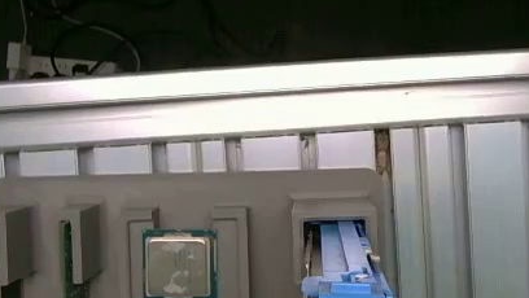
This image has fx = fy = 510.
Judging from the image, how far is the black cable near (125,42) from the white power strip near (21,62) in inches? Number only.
8.8
